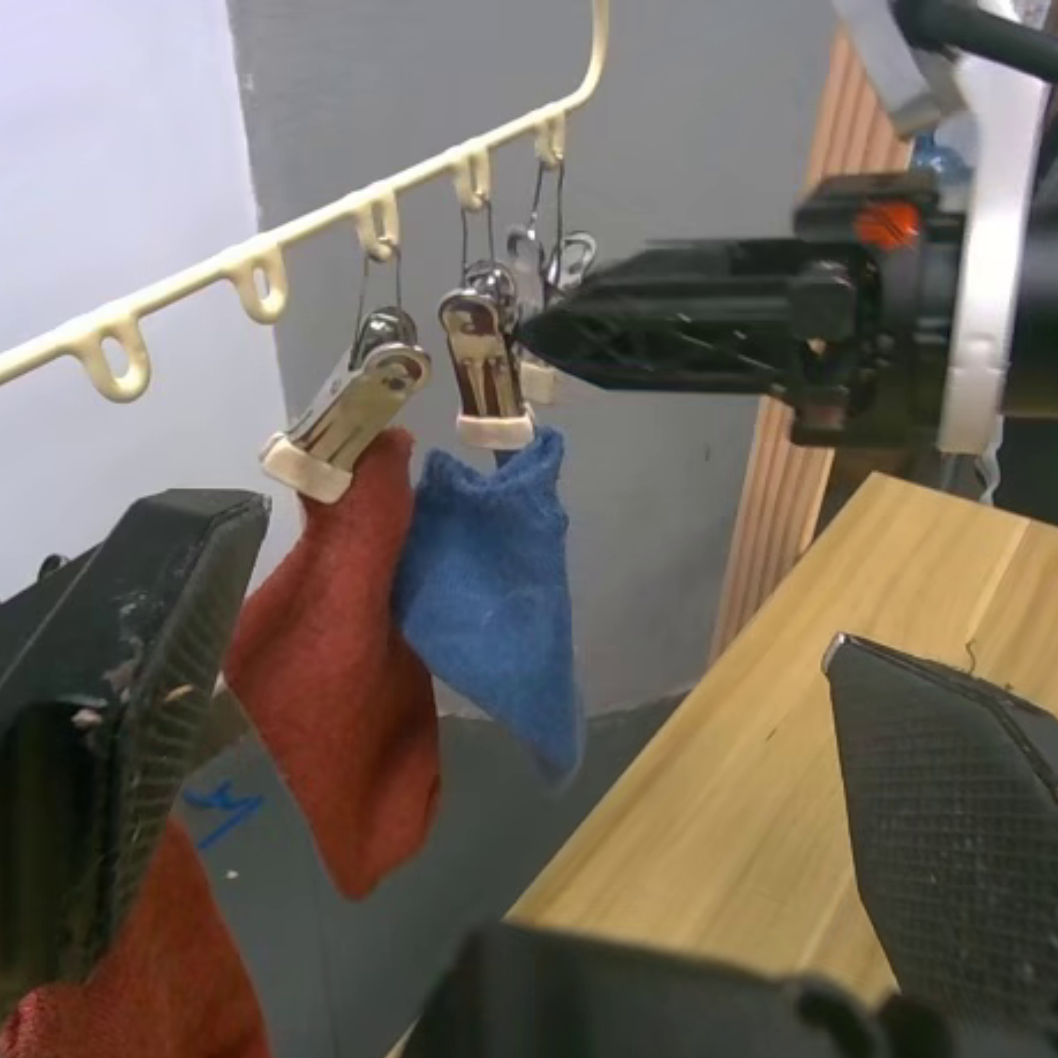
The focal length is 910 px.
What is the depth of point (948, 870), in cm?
8.1
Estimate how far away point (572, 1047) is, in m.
0.049
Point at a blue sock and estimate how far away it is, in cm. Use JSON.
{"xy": [480, 577], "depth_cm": 23.7}
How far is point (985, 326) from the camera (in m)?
0.178
